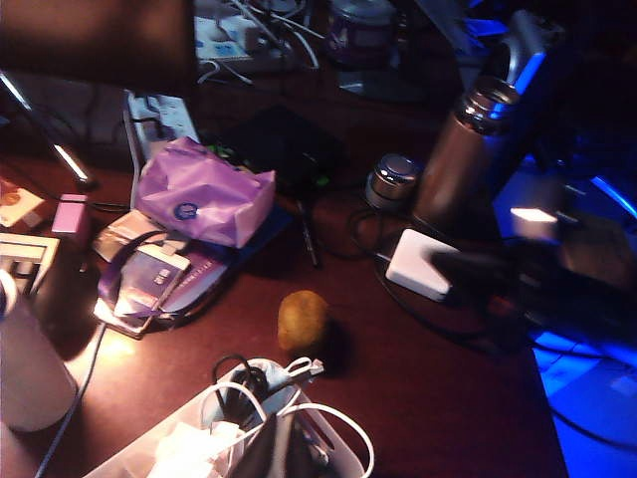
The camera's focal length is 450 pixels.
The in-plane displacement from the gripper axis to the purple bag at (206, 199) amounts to 13.3 centimetres left and 13.1 centimetres down.
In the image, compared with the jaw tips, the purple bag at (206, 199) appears higher.
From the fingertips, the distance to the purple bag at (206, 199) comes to 45.0 centimetres.
